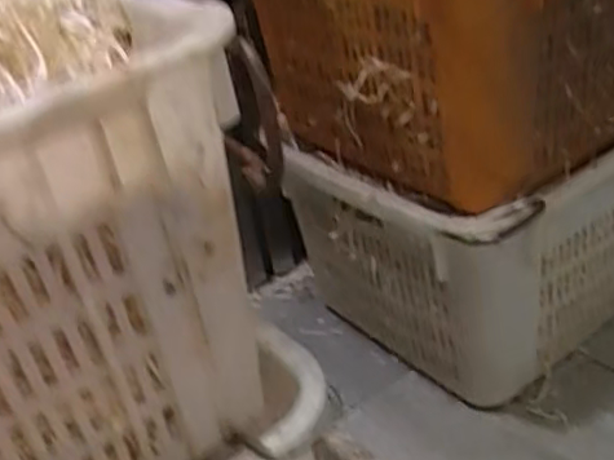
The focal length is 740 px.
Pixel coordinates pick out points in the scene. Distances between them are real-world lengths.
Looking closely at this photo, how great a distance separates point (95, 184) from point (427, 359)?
65.4 cm

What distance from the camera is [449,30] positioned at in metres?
0.648

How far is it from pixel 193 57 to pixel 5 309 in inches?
6.27

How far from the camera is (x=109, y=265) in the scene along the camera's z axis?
0.407 meters

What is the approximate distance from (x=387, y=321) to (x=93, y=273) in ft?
1.937

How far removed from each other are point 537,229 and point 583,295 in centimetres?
18.5

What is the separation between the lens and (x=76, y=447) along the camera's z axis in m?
0.448

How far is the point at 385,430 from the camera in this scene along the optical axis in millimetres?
904

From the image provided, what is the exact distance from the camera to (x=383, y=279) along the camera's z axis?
35.72 inches

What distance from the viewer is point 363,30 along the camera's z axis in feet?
2.450

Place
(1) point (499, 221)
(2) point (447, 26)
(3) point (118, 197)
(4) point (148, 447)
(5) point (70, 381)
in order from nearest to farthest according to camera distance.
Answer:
(3) point (118, 197) < (5) point (70, 381) < (4) point (148, 447) < (2) point (447, 26) < (1) point (499, 221)

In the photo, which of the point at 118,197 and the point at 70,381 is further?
the point at 70,381

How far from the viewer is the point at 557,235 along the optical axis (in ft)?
2.598

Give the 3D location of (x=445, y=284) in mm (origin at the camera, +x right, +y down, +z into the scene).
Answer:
(151, 60, 797)

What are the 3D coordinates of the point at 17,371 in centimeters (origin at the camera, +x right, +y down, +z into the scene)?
(-15.3, 7.5, 40.4)

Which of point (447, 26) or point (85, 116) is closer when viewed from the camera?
point (85, 116)

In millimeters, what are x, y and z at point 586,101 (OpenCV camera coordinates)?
(289, -133, 748)

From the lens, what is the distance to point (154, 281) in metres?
0.428

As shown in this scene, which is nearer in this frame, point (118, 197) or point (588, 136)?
point (118, 197)

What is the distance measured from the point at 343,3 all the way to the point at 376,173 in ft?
0.678

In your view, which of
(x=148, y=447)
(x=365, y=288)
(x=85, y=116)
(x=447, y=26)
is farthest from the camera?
(x=365, y=288)

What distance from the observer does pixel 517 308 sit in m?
0.785

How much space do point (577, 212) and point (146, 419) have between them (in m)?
0.533
